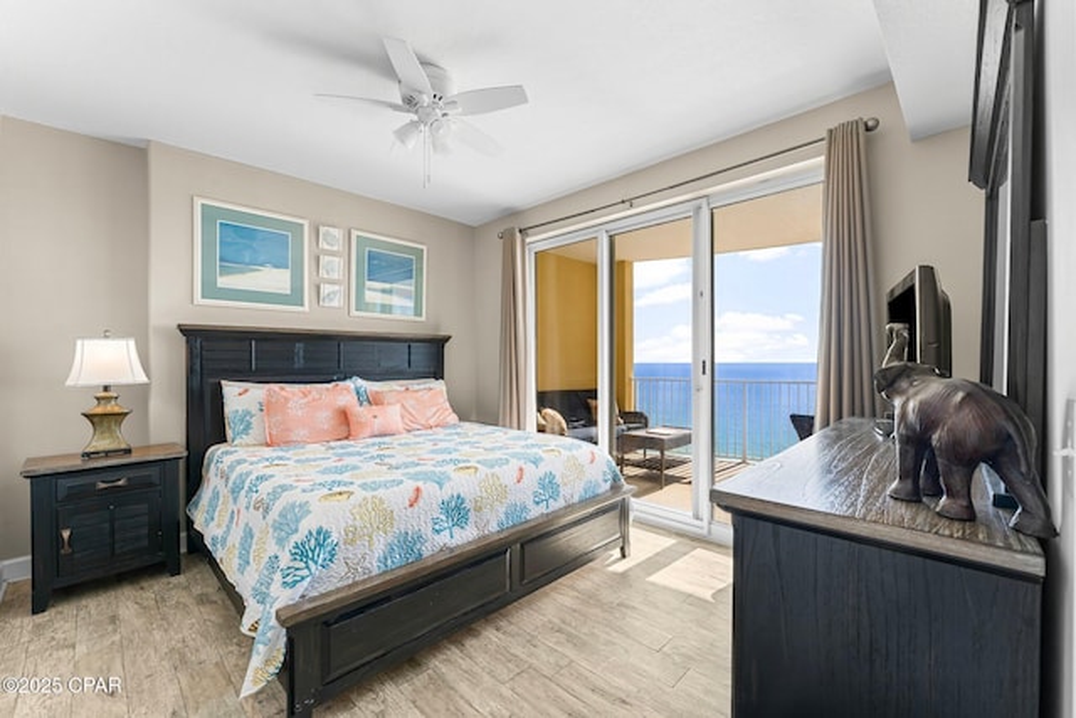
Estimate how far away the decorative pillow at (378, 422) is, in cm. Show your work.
Edge pixels: (348, 424), (402, 417)
Actual size ≈ 38.5 cm
Apparent size = √((402 - 348)² + (424 - 417)²) = 54 px
Focal length ≈ 470 px
Depth = focal length · actual size / apparent size = 470 · 38.5 / 54 = 335.1 cm
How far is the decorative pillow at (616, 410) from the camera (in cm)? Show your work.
Edge pixels: (586, 399), (623, 424)
Actual size ≈ 39.4 cm
Apparent size = √((623 - 586)² + (424 - 399)²) = 45 px
Depth = focal length · actual size / apparent size = 470 · 39.4 / 45 = 411.5 cm
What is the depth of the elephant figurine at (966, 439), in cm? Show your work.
Edge pixels: (887, 494), (1045, 494)
Actual size ≈ 25.6 cm
Apparent size = 1045 - 887 = 158 px
Depth = focal length · actual size / apparent size = 470 · 25.6 / 158 = 76.2 cm
